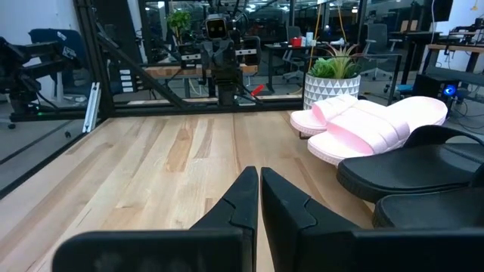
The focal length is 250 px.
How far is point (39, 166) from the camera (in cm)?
46.7
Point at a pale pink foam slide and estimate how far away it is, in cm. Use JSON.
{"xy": [370, 129], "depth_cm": 35.5}
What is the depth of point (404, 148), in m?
0.344
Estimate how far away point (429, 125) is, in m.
0.337
